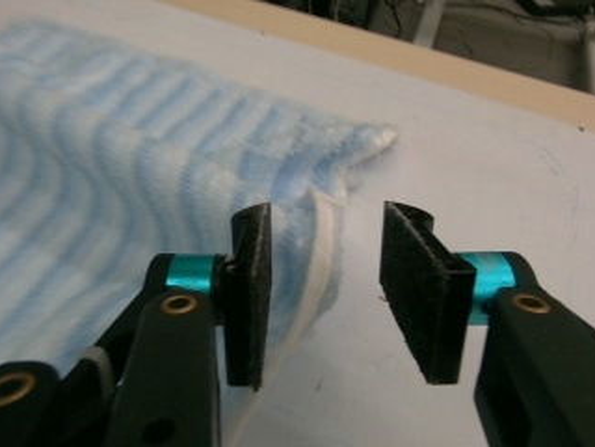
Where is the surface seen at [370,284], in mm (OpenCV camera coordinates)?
(29, 24, 159)

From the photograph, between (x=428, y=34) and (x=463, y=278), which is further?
(x=428, y=34)

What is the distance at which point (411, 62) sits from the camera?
261mm

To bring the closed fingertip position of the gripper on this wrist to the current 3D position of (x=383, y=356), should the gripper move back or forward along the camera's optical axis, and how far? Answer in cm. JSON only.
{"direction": "forward", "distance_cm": 2.9}

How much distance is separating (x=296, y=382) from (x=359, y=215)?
0.254ft

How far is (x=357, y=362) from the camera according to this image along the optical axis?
0.459 feet

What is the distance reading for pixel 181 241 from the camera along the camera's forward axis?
0.479 feet

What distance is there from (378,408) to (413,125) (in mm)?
147

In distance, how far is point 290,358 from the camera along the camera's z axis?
139mm

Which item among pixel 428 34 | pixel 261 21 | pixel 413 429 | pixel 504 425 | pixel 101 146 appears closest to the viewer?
pixel 504 425

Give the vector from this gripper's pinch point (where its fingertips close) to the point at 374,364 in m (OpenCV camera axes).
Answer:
(0.021, 0.042, 0.027)

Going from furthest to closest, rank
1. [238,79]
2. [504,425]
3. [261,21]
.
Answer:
1. [261,21]
2. [238,79]
3. [504,425]

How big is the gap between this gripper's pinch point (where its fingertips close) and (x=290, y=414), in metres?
0.057

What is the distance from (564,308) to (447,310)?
0.71 inches

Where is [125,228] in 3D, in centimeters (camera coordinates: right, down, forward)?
(-6.8, 0.2, 15.7)

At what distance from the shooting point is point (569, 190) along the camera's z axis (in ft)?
0.642

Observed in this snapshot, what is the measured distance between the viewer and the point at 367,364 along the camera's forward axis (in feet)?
0.459

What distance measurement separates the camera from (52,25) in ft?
0.864

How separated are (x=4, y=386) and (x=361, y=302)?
0.120 m

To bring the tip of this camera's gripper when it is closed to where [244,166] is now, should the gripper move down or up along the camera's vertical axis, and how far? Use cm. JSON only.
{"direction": "up", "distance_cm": 3.1}

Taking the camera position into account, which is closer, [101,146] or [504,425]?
[504,425]

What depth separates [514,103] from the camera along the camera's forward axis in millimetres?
238

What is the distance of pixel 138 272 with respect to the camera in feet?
0.491

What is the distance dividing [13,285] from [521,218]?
0.695ft

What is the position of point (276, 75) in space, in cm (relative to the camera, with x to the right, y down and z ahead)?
(-1.3, -8.8, 24.1)

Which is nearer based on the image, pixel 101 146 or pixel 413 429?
pixel 413 429

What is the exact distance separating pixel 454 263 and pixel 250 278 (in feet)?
0.123
